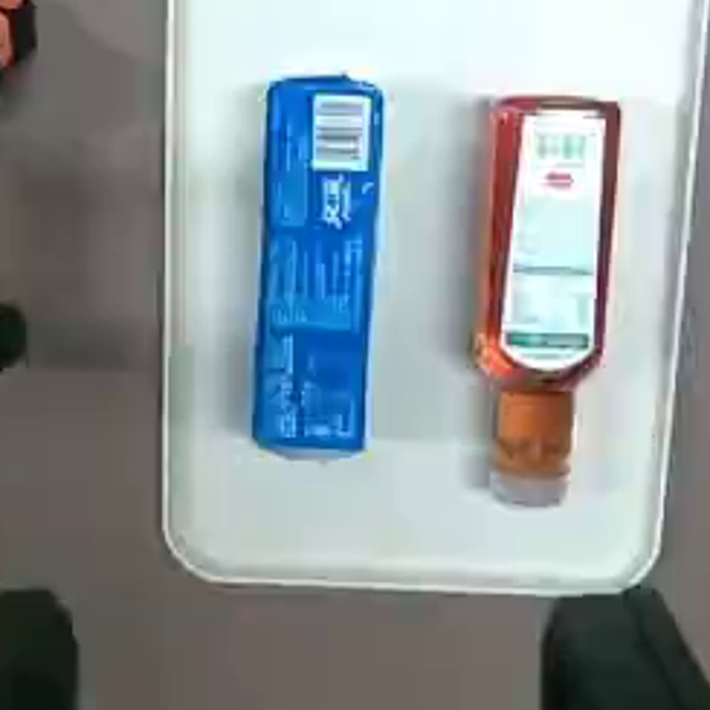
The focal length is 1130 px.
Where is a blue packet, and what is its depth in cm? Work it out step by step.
Location: (326, 123)
Endpoints: (308, 449), (327, 75)
Apparent size = sqrt((327 - 308)^2 + (449 - 75)^2) = 374 px
Real size ≈ 17.6 cm
Distance = focal length * real size / apparent size = 1130 * 17.6 / 374 = 53.2 cm
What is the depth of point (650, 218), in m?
0.573
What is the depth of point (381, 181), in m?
0.520
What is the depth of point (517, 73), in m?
0.562
